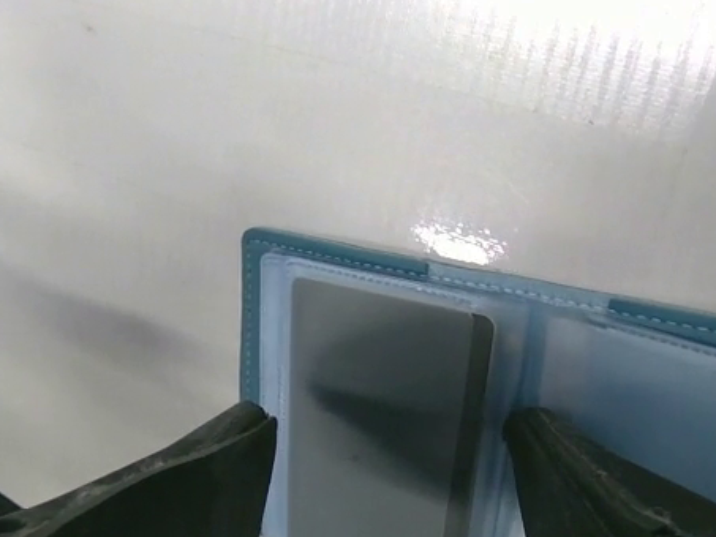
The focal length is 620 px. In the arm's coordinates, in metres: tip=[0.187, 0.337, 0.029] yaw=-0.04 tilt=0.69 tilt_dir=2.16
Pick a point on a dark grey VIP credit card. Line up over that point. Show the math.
Dark grey VIP credit card: pixel (388, 375)
Spot straight below the gripper: (417, 396)
Gap right in the image ≈ -0.008 m
Gap up in the image ≈ 0.004 m
Image right, in the arm's axes = (cos(yaw), sin(yaw)) = (cos(-0.04), sin(-0.04)) = (0.999, -0.040)
Image up, in the arm's axes = (-sin(yaw), cos(yaw)) = (0.040, 0.999)
Move = gap right * image right + gap up * image up = -0.008 * (0.999, -0.040) + 0.004 * (0.040, 0.999) = (-0.008, 0.004) m
Goal = tip + move = (0.187, 0.337) + (-0.008, 0.004) = (0.179, 0.341) m
Length of the move = sqrt((-0.008)^2 + 0.004^2) = 0.009 m
Lined up already (within 0.02 m)? 0.009 < 0.02, so yes
